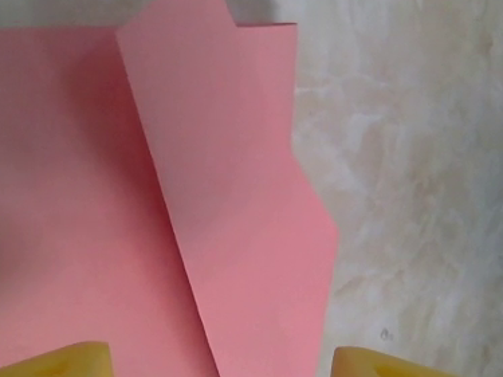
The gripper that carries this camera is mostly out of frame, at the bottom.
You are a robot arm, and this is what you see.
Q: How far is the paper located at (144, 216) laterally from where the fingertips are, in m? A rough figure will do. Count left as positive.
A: 0.02
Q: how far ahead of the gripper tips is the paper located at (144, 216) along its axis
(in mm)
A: 43
